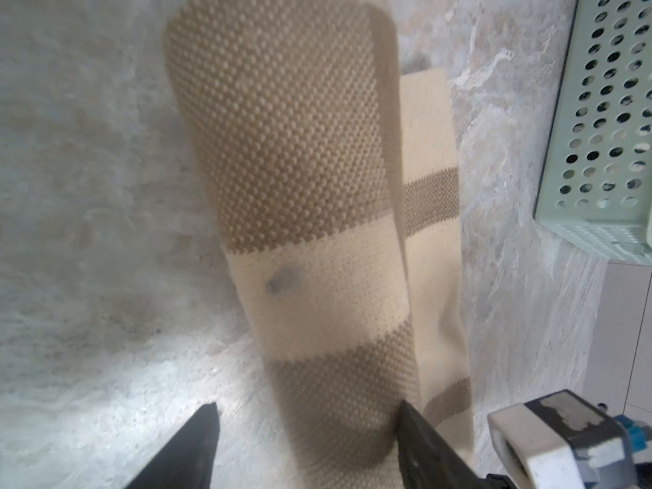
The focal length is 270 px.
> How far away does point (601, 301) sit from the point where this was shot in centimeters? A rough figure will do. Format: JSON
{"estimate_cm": 51}
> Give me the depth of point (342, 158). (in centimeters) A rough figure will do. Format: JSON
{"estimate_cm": 7}
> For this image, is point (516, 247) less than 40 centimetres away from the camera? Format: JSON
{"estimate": true}
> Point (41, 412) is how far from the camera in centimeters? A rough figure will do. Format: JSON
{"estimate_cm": 9}
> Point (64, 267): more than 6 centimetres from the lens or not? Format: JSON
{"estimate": true}
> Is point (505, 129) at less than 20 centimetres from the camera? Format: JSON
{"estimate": false}
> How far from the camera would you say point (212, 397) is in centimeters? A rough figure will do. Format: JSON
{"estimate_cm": 12}
